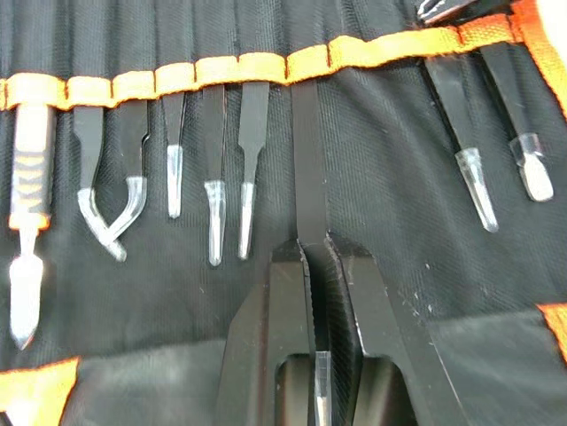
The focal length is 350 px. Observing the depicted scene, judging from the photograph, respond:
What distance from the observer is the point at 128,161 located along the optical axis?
0.112 meters

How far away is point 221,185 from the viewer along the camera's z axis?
10.9 cm

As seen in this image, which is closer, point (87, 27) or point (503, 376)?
point (503, 376)

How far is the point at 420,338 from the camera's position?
0.061 m

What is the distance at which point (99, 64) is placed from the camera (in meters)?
0.119

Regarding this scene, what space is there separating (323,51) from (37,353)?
13.0 cm

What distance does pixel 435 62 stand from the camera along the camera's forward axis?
0.380 ft

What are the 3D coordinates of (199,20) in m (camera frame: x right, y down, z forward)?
(-0.030, -0.068, 0.124)

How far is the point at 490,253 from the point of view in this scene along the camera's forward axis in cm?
10.1

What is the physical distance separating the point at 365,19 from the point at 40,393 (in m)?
0.155

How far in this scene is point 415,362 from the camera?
2.24 inches

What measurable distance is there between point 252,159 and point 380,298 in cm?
6.2

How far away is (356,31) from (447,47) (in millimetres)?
31

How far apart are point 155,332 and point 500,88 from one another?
0.132 meters

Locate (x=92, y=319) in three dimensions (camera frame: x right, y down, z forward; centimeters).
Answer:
(-5.8, 3.3, 10.4)

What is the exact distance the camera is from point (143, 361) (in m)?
0.100

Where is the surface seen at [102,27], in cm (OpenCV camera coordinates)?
(-6.4, -6.5, 12.2)

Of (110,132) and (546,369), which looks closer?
(546,369)

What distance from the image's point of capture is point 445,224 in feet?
0.338
